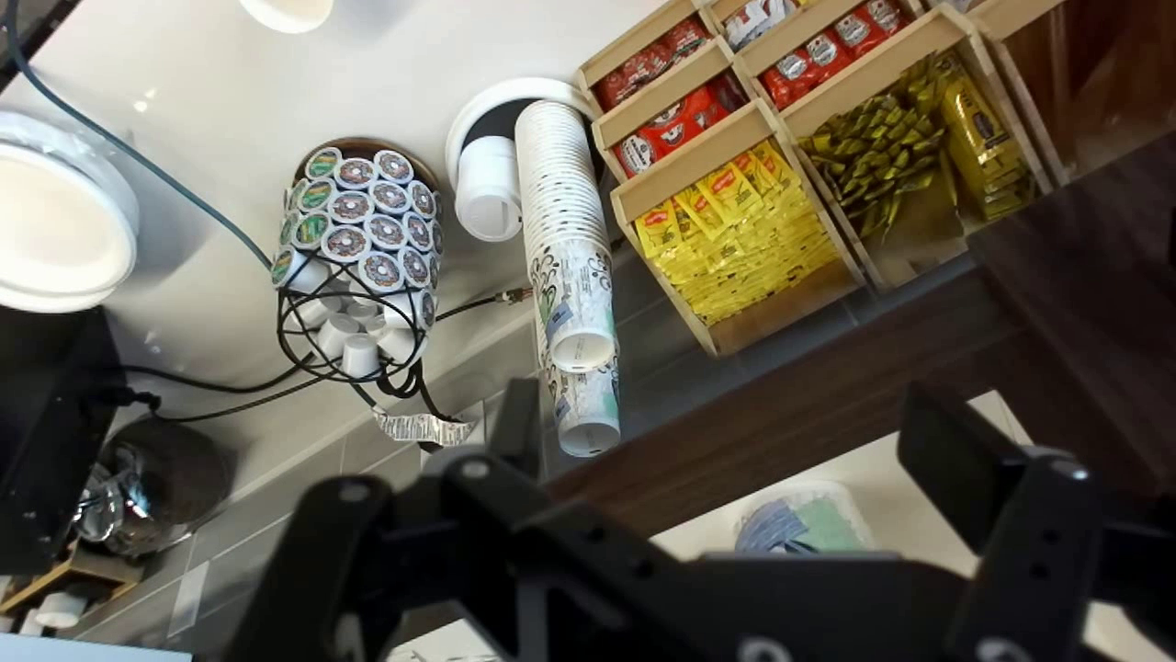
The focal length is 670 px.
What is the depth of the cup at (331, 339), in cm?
83.0
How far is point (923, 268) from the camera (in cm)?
64.2
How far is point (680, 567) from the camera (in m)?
0.09
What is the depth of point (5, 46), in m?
0.73
